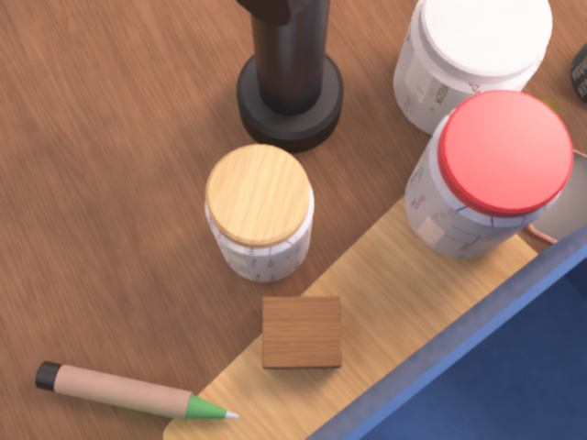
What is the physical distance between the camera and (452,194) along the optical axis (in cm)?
38.2

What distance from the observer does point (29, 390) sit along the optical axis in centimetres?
44.8

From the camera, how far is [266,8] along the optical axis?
1.042ft

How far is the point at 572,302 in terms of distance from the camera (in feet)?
1.517

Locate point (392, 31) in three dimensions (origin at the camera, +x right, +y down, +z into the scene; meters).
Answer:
(0.077, -0.146, 0.519)

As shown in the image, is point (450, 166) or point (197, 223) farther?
point (197, 223)

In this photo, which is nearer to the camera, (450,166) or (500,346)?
(450,166)

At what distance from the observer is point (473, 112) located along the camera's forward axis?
0.378 metres

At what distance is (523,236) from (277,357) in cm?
19.7

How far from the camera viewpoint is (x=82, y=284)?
467mm

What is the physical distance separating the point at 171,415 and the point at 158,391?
0.69 inches

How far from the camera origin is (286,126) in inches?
18.14

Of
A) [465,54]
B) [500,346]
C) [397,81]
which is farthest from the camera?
[397,81]

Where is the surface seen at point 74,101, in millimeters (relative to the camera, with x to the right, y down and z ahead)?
(-164, -89, 503)

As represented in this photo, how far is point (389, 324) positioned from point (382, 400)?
15.4 centimetres

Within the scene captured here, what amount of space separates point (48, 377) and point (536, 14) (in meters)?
0.383

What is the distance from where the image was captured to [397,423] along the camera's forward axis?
441mm
